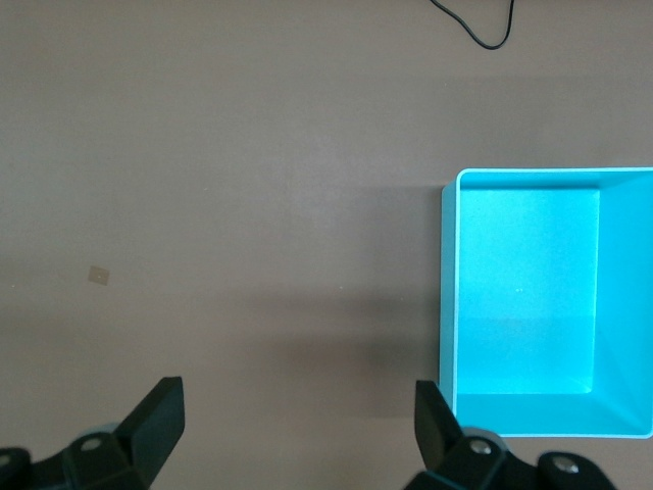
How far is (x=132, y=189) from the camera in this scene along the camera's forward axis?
56.6cm

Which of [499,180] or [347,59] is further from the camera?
[347,59]

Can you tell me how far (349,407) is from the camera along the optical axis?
0.575m

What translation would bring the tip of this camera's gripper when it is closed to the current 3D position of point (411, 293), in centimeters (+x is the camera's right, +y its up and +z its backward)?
(12.9, -0.7, -40.1)

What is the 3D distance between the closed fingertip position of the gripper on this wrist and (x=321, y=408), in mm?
449

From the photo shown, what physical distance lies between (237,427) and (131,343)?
0.199m

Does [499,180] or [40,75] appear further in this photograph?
[40,75]

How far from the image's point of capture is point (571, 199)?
551 millimetres

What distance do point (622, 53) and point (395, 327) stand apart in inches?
19.42

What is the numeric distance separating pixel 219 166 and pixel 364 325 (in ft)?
1.006

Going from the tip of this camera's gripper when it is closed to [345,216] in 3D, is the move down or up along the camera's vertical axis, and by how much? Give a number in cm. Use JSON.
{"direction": "up", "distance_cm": 10.2}

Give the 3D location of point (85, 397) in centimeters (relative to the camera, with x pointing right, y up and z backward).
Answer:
(-36.4, -22.5, -58.3)

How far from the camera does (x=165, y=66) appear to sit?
0.556 m

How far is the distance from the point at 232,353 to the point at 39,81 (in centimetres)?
48.0

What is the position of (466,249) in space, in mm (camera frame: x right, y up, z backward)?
(195, -4, -558)

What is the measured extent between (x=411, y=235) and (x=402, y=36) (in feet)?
0.912

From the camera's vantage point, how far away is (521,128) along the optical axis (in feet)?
1.802

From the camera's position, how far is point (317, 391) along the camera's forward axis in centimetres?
57.5

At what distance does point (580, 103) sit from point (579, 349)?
0.348m

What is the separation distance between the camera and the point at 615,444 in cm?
56.8

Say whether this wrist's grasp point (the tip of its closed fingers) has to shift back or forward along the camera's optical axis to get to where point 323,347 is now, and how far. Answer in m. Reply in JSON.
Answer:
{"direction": "forward", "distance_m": 0.408}

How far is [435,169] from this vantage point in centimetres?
55.5

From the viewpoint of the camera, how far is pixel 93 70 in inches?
21.99

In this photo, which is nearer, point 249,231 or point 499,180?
point 499,180

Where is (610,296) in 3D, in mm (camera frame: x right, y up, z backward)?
(383, -68, -531)
